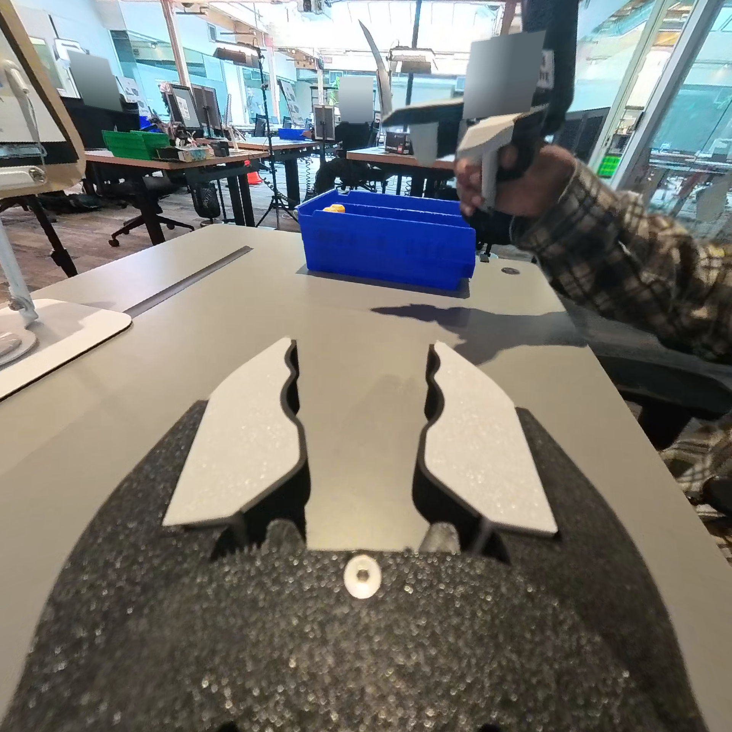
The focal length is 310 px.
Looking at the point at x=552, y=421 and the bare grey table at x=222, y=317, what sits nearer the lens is the point at x=552, y=421.
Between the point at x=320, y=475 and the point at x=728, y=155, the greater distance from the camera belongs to the point at x=728, y=155.
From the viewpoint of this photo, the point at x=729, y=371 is one thousand four hundred fifty-nine millimetres away.
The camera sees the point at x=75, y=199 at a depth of three thousand three hundred forty-four millimetres.
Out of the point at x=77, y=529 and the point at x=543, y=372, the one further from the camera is the point at x=543, y=372.
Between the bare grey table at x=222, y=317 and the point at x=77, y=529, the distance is two hundred seventy-two millimetres.
